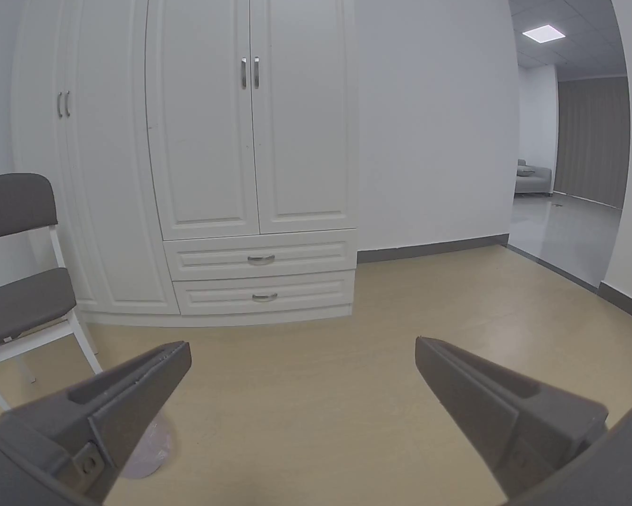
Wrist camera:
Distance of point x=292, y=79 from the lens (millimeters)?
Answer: 735
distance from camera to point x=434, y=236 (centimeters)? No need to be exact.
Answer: 176
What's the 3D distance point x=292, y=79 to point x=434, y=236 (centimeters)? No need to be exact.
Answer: 151
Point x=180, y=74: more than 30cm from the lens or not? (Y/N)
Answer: Y
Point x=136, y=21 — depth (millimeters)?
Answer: 513
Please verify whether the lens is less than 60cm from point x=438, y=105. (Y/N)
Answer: N
